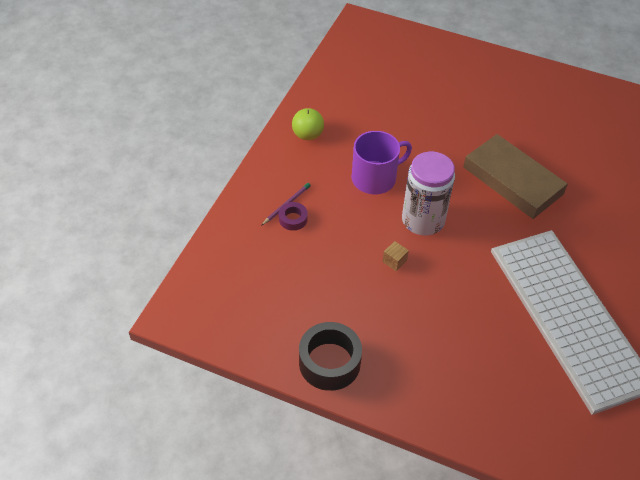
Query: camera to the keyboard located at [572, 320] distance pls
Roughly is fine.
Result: The depth is 5 feet.
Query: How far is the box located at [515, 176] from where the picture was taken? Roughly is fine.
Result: Depth: 5 feet.
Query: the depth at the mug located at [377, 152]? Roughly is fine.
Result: Looks like 6 feet.
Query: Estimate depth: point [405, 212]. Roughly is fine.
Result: I'd estimate 5 feet.
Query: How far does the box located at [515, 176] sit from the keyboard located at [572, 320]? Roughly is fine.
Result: Straight line: 1 foot.
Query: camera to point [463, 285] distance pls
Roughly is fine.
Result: The camera is 5 feet from point [463, 285].
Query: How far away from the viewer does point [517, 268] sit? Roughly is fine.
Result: That's 5 feet.
